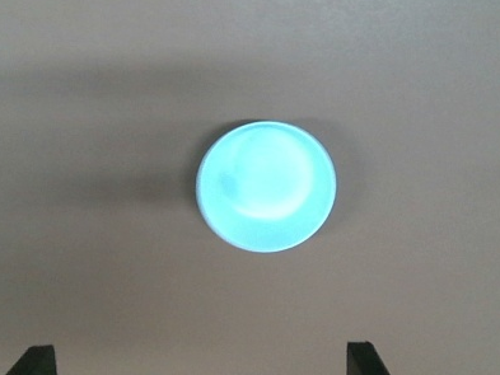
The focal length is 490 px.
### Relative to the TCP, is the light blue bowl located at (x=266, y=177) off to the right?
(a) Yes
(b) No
a

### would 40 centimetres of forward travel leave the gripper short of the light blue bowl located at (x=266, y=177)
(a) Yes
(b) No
b

